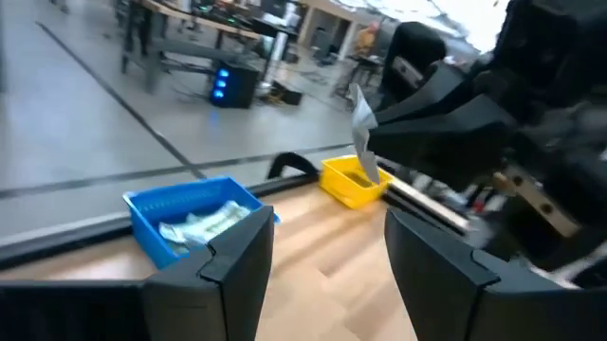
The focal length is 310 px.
Hey, the gripper's getting a bit close to the blue bin at (163,204) — which way should it scoot sideways to back off? right
Looking at the image, is the white antiseptic packet at (363,117) to the left or to the right of the gripper's fingertips? right
With respect to the image's vertical axis, is the white antiseptic packet at (363,117) displaced down or up from the blue bin at (163,204)? up
The white antiseptic packet at (363,117) is fixed in place. Closer to the camera or farther from it: which way does the blue bin at (163,204) have to go to reach it? closer
